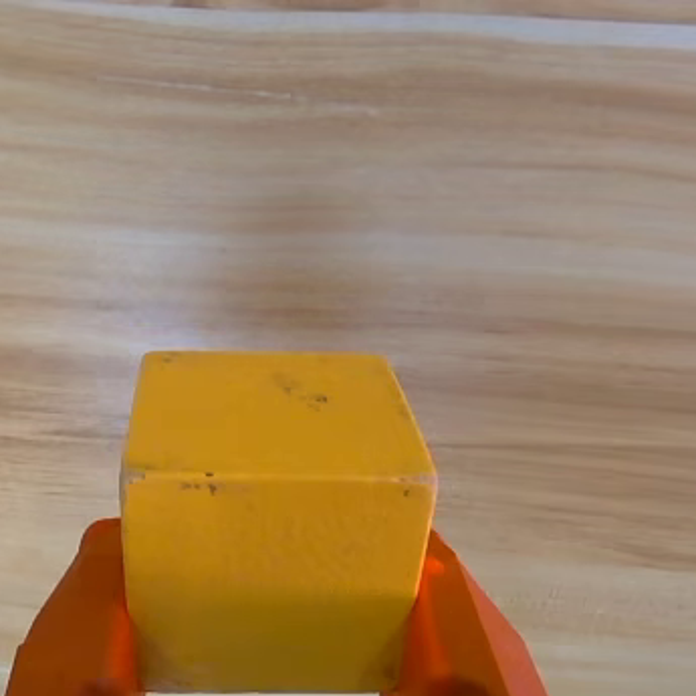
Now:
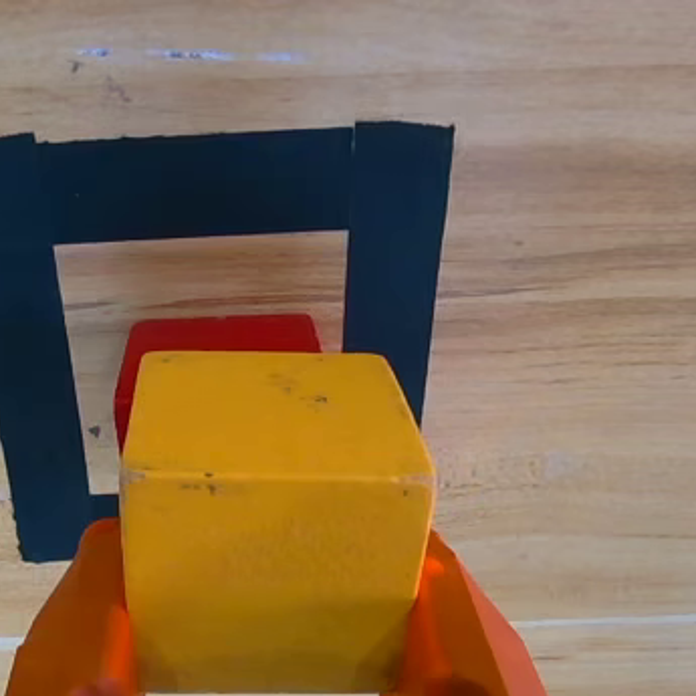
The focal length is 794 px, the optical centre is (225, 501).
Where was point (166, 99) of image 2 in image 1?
out of view
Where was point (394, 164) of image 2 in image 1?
out of view
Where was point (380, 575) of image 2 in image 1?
moved
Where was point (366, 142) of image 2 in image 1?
out of view
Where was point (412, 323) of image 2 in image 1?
out of view
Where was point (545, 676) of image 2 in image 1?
out of view
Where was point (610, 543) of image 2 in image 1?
[1, 609]
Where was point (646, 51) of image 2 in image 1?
out of view
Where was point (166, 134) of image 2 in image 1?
out of view
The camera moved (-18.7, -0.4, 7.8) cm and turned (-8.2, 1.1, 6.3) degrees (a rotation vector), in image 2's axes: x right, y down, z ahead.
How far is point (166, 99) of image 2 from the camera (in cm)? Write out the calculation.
In image 1: out of view, so can't triangulate
Depth ≈ 15.2 cm
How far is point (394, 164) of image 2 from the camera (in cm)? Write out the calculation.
In image 1: out of view, so can't triangulate
Depth ≈ 15.8 cm
